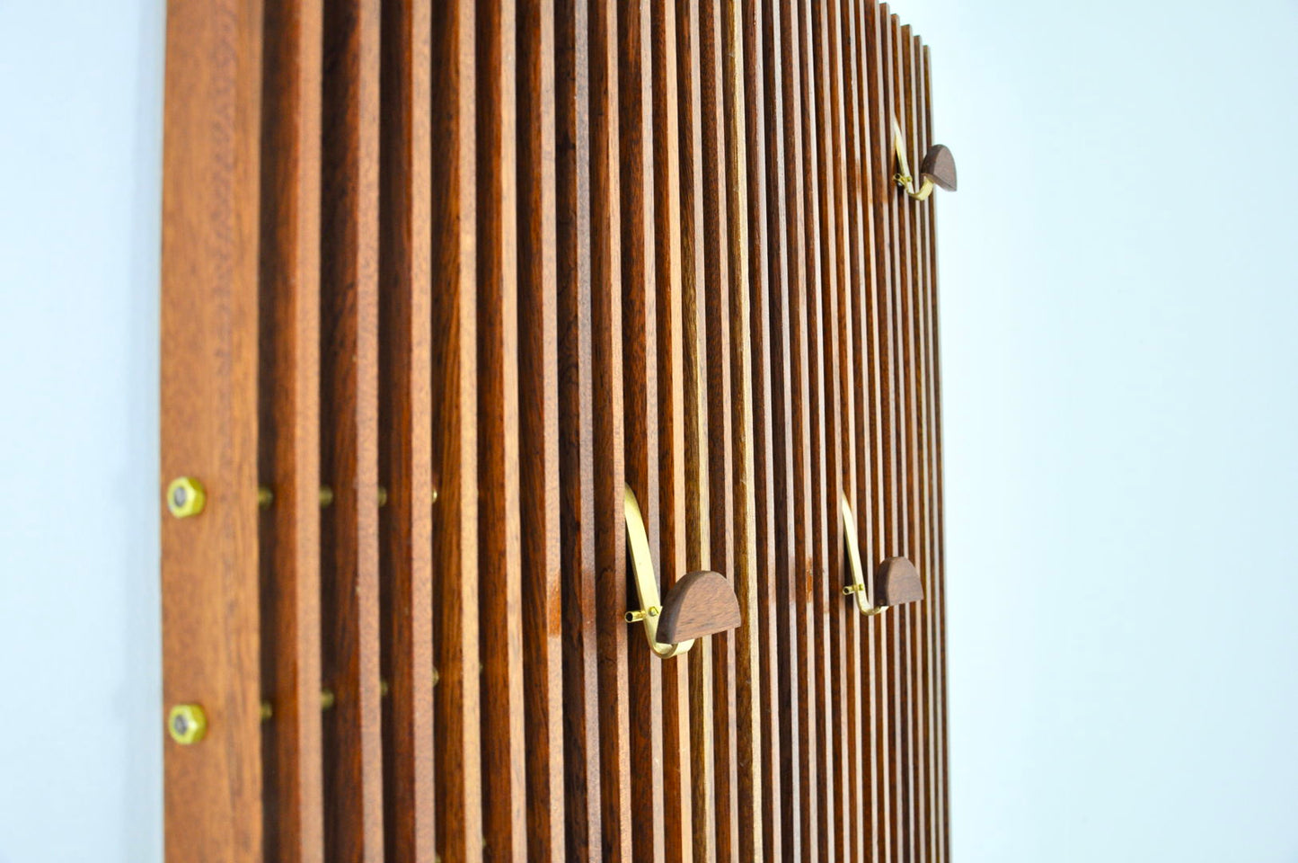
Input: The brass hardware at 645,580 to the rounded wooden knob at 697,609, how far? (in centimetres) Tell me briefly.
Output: Just about 2.7 centimeters.
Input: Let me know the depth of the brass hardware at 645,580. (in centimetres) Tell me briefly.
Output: Depth: 51.1 centimeters.
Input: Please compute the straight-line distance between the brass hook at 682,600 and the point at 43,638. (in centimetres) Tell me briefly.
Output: 25.0 centimeters or so.
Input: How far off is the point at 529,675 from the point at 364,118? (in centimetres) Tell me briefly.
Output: About 23.4 centimeters, straight-line.
